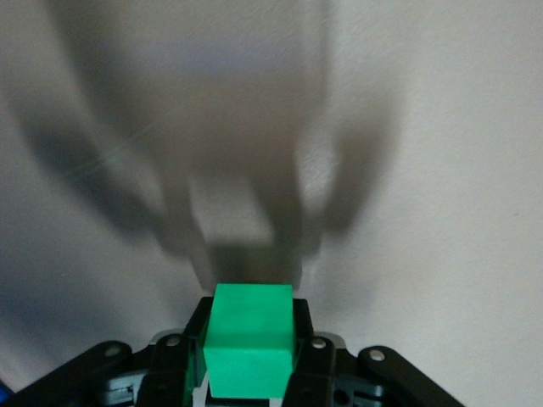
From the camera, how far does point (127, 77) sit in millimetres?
113

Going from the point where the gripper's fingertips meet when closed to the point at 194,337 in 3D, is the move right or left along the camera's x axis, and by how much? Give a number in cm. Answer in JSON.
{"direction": "left", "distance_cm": 2.0}

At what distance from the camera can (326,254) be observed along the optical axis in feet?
0.51

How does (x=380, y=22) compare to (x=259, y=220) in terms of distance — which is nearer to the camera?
(x=380, y=22)

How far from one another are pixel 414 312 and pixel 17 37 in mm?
206

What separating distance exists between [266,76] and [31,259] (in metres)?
0.15

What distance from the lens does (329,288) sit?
167 mm

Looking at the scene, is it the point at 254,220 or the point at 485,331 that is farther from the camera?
the point at 485,331

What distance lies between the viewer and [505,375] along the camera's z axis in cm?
20.2

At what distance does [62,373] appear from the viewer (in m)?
0.10

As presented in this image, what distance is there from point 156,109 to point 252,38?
0.04 metres

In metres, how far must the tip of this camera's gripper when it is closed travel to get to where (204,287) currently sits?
0.03

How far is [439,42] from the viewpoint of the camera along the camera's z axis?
4.05 inches

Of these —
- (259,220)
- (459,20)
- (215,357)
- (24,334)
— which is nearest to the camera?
(459,20)

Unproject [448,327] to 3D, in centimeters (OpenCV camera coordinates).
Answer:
(9.6, 6.7, 18.0)

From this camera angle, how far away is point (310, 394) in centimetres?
8.5

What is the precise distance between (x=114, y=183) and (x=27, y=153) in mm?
35

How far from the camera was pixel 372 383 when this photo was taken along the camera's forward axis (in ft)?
0.34

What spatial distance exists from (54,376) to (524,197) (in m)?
0.18

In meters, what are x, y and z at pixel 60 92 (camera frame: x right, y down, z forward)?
(-0.077, -0.041, 0.117)

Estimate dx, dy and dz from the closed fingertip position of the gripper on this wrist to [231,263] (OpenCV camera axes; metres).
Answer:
(-0.011, -0.035, -0.004)

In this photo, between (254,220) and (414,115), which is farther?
(254,220)

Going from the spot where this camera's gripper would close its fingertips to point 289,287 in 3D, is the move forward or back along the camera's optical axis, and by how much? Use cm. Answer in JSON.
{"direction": "back", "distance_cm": 1.8}

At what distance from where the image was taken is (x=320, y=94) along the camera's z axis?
0.373 feet

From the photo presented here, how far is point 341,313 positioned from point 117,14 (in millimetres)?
164

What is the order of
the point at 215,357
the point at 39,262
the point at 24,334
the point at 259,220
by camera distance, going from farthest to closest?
1. the point at 24,334
2. the point at 39,262
3. the point at 259,220
4. the point at 215,357

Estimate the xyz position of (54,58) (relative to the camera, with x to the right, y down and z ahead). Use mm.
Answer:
(-74, -51, 111)
